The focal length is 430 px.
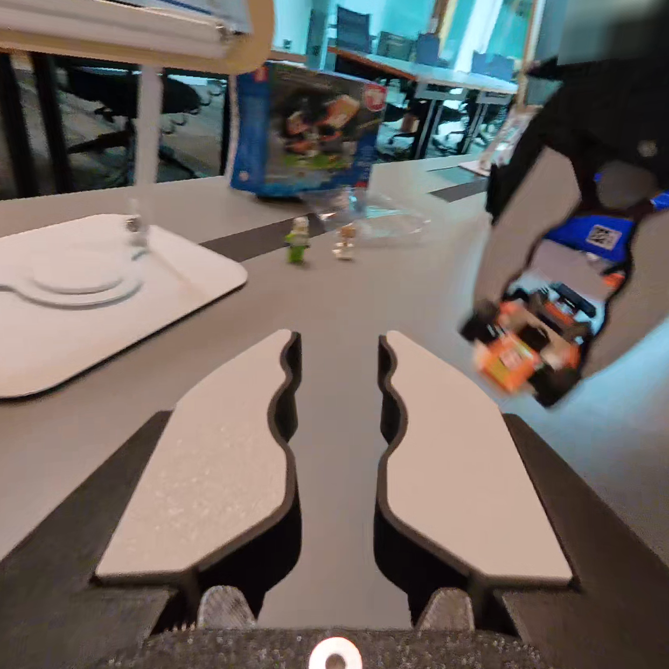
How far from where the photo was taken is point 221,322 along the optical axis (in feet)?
1.095

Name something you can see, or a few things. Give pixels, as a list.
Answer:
- clear bag (374,215)

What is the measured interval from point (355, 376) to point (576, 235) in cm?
56.8

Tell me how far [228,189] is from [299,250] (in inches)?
7.66

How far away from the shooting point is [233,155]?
55.4 cm

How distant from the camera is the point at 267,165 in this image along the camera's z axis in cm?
54.5

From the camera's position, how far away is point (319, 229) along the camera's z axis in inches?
21.03

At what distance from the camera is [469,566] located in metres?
0.061

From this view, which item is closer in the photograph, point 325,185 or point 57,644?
point 57,644

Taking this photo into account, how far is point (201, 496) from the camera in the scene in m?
0.072

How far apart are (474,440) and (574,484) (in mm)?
19

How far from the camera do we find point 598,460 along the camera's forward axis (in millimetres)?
294

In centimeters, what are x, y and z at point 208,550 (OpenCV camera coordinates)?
(-1.9, 3.3, 6.3)

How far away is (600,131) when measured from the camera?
19.2 cm

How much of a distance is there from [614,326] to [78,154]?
2.960m

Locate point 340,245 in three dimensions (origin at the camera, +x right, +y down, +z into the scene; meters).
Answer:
(0.007, -0.093, 0.473)

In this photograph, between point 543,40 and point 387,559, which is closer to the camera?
point 387,559
